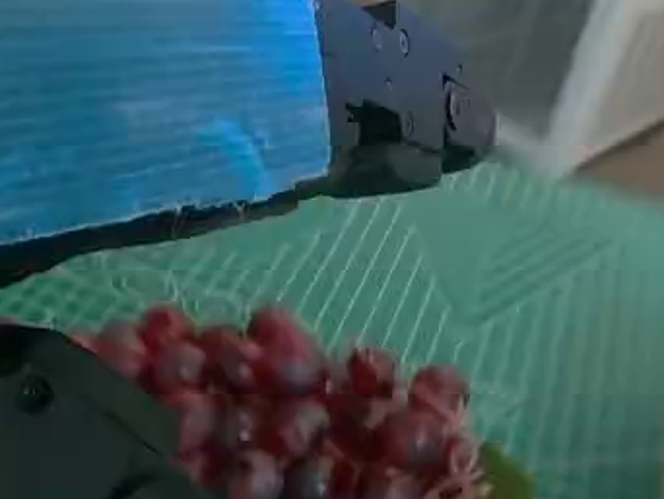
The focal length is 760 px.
**Question:** At which pixel can you see the grapes, and how far away, in inches? Write "NOT_FOUND" for anything that's not in the picture.
**Answer:** (309, 451), 8 inches

**Question:** What is the depth value of pixel (154, 346)?
**Answer:** 8 inches

